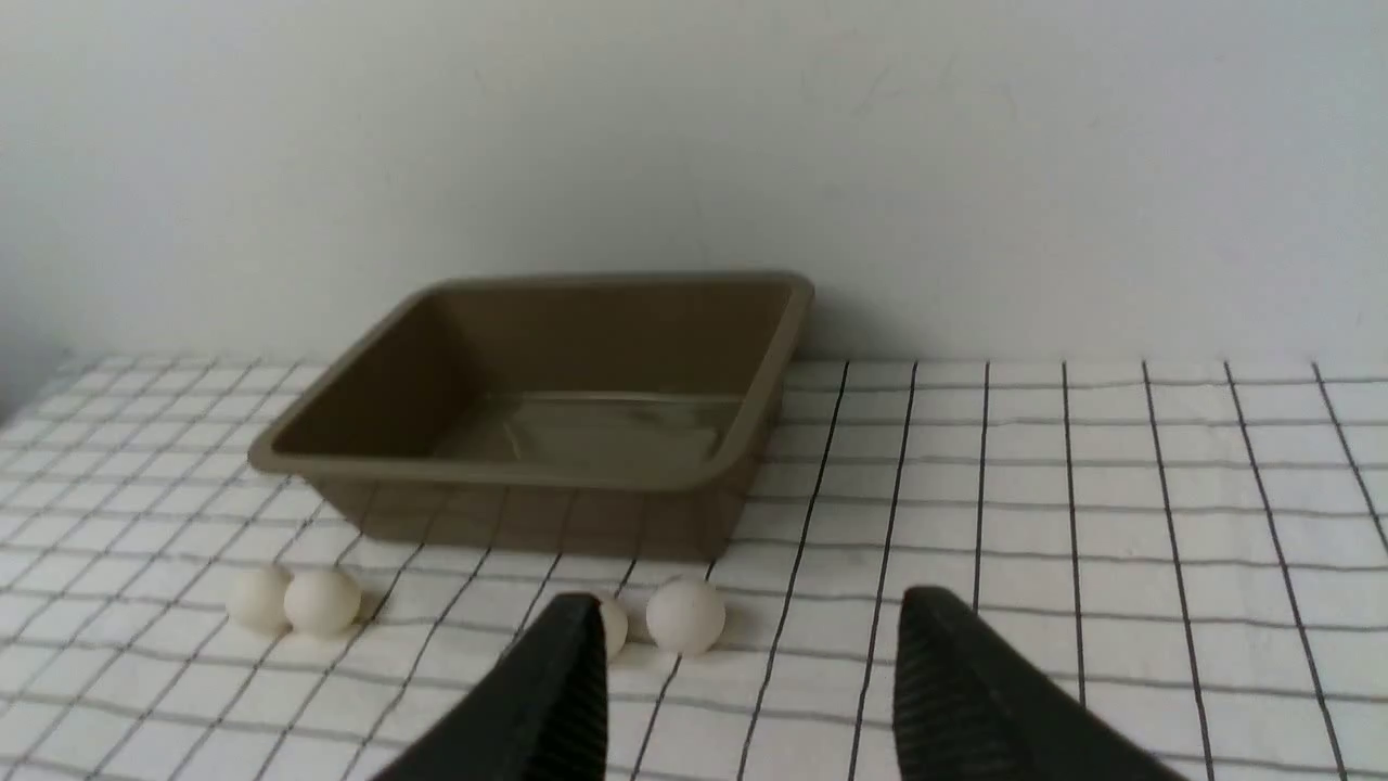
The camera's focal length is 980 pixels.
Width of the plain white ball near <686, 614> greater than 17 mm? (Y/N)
Y
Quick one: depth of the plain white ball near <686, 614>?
495 mm
